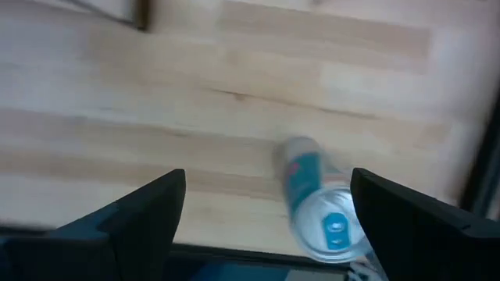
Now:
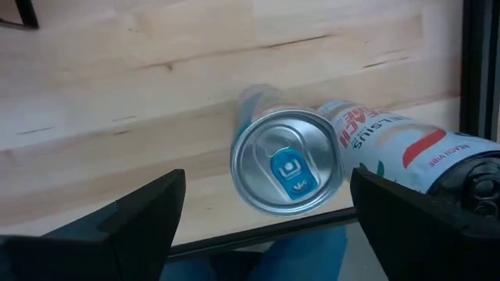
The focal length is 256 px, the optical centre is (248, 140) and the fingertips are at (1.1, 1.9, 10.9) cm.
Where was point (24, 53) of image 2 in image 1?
[130, 49]
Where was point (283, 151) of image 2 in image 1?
[335, 214]
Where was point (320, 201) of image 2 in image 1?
[347, 257]
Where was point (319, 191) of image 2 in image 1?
[348, 249]
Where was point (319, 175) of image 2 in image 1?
[352, 238]
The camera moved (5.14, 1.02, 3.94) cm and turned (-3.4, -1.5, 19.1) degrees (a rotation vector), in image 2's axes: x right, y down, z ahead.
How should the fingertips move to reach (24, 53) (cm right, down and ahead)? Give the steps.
Same point in image 1: (130, 49)
Lens distortion: small
Without the rotation = (130, 49) rotated by (3.4, 1.5, -19.1) degrees = (110, 76)
Shift in x = 110 - 24 = 86 px
Pixels from centre = 110 - 248 = -138 px
Depth = (focal length · move right - pixels from centre · move ahead) / shift = (256 · 5.14 - (-138) · 3.94) / 86 = (1315.84 - (-543.72)) / 86 = 1859.56 / 86 = 21.6 cm
Right of the camera ≈ -19.2 cm
Down from the camera ≈ -7.5 cm
Offset = (right, down, depth) - fingertips = (-19.2, -7.5, 21.6) - (1.1, 1.9, 10.9) = (-20.3, -9.4, 10.7) cm
Between the fingers? no
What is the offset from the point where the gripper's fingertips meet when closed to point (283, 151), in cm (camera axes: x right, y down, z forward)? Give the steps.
Same point in image 1: (335, 214)
Lens distortion: small
Without the rotation = (335, 214) rotated by (3.4, 1.5, -19.1) degrees = (358, 165)
Shift in x = 358 - 283 = 75 px
Pixels from centre = 358 - 248 = 110 px
Depth = (focal length · move right - pixels from centre · move ahead) / shift = (256 · 5.14 - 110 · 3.94) / 75 = (1315.84 - 433.4) / 75 = 882.44 / 75 = 11.8 cm
Right of the camera = (x - centre x) · depth / focal length = (283 - 248) · 11.8 / 256 = 1.6 cm
Down from the camera = (y - centre y) · depth / focal length = (151 - 140) · 11.8 / 256 = 0.5 cm
Offset = (right, down, depth) - fingertips = (1.6, 0.5, 11.8) - (1.1, 1.9, 10.9) = (0.5, -1.4, 0.9) cm
Between the fingers? maybe
